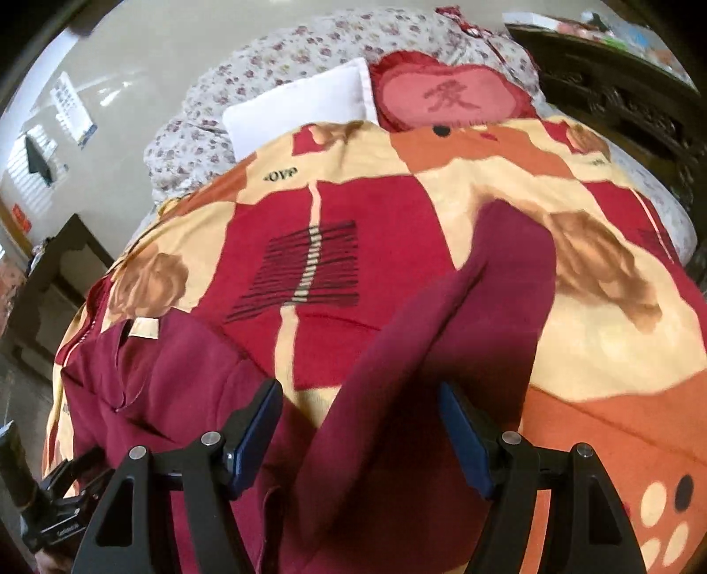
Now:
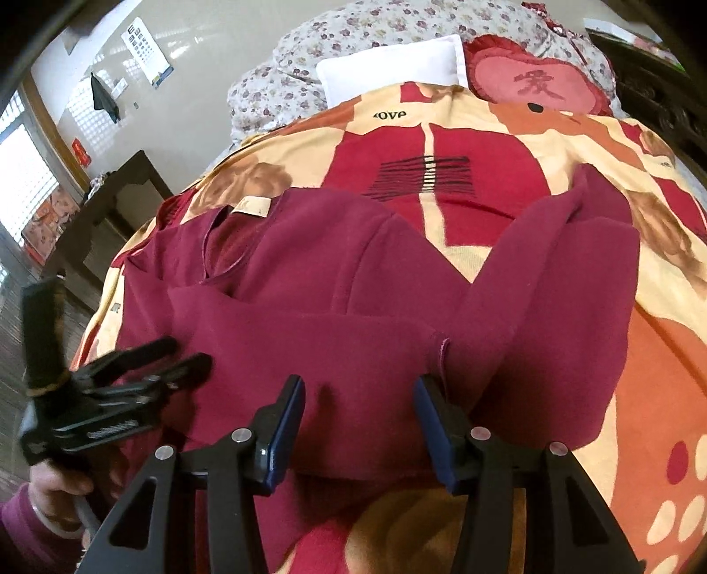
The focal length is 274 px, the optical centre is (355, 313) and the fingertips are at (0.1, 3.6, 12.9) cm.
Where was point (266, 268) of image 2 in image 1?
[162, 400]
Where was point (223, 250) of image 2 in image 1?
[130, 373]
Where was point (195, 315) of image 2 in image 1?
[120, 441]
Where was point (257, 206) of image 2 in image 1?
[148, 329]
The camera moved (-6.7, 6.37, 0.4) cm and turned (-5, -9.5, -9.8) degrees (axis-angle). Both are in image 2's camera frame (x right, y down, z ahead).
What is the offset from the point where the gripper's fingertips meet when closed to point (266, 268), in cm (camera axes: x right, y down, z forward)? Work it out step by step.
In image 1: (162, 400)
Lens distortion: too large to triangulate
Estimated depth ≈ 19.5 cm
Right of the camera ≈ -6.7 cm
Down from the camera ≈ -3.3 cm
Offset = (right, down, depth) - fingertips = (-6.7, -3.3, 19.5) - (0.1, 3.6, 12.9) = (-6.8, -6.9, 6.6) cm
Is that point where the fingertips would close? no
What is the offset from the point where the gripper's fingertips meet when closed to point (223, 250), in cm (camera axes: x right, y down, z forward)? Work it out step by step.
In image 1: (130, 373)
Lens distortion: too large to triangulate
Estimated depth ≈ 22.7 cm
Right of the camera ≈ -12.2 cm
Down from the camera ≈ -5.8 cm
Offset = (right, down, depth) - fingertips = (-12.2, -5.8, 22.7) - (0.1, 3.6, 12.9) = (-12.3, -9.4, 9.8) cm
Is that point where the fingertips would close? no
